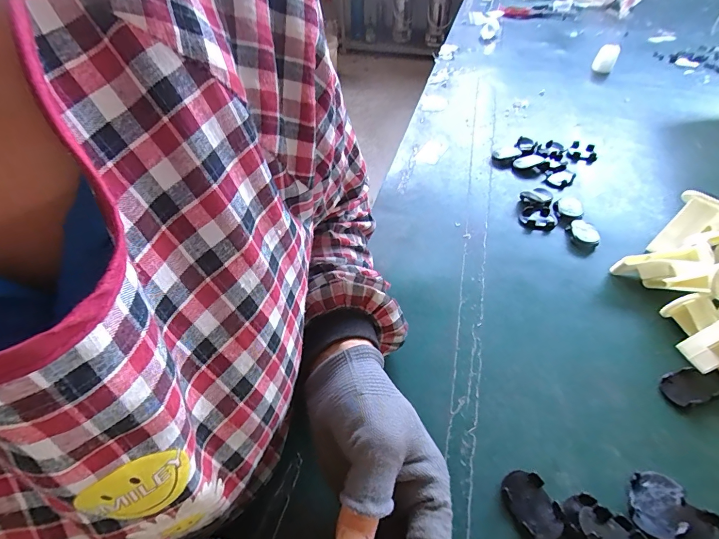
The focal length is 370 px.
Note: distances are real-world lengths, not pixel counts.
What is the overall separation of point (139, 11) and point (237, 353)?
0.14 m

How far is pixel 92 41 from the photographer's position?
0.13m

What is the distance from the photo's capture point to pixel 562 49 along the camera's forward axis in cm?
90.1

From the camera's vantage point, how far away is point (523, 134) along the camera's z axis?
0.60 meters

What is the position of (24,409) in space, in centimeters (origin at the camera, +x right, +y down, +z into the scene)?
(-8.6, 3.6, 9.6)

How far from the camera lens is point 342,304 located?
280 mm

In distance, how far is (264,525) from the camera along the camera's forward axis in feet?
0.84

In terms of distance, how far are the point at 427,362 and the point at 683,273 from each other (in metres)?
0.27

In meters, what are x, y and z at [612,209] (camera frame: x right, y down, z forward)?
(0.332, -0.078, 0.489)

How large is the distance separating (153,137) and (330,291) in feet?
0.53

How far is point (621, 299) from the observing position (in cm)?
38.9

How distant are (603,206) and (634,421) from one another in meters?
0.30

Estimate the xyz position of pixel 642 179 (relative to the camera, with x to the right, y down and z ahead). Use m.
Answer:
(0.401, -0.128, 0.530)

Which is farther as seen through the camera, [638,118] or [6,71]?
[638,118]

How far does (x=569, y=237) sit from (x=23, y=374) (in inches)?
19.44

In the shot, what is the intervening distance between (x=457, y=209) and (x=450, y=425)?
0.28m

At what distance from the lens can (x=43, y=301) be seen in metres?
0.14

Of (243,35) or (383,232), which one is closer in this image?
(243,35)

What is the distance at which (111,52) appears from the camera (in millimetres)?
130

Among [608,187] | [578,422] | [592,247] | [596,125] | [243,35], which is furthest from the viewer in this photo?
[596,125]

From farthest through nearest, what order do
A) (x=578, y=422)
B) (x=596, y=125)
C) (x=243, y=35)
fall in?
(x=596, y=125), (x=578, y=422), (x=243, y=35)

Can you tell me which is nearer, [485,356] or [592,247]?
[485,356]

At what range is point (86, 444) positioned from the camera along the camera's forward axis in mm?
115
